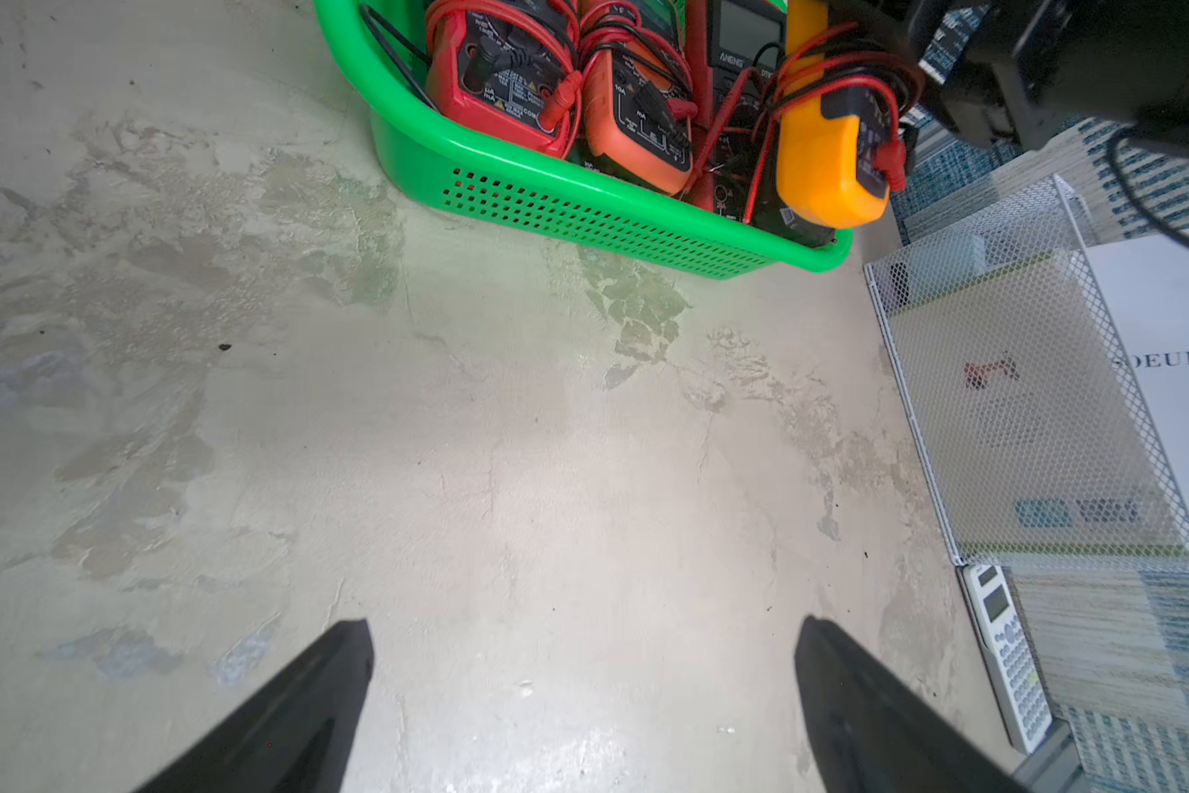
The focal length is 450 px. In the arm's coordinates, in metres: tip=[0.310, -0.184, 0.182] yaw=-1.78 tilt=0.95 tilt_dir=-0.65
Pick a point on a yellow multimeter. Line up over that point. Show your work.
Yellow multimeter: at (831, 181)
Spot straight below the gripper: (422, 599)
Offset right in the picture: about 0.110 m
Offset up in the picture: about 0.155 m
Picture right, in the arm's axes = (cos(yaw), sin(yaw)) = (cos(-1.78), sin(-1.78)) = (-0.208, -0.978)
Picture up, in the arm's axes = (-sin(yaw), cos(yaw)) = (0.978, -0.208)
Move = offset right * picture right + offset up * picture up = 0.110 * (-0.208, -0.978) + 0.155 * (0.978, -0.208) = (0.129, -0.140) m
Target = tip + move = (0.310, -0.184) + (0.129, -0.140) = (0.439, -0.324) m
Length of the move = sqrt(0.129^2 + (-0.140)^2) = 0.190 m
Lined up before moving (within 0.02 m)? 0.190 >= 0.02, so no
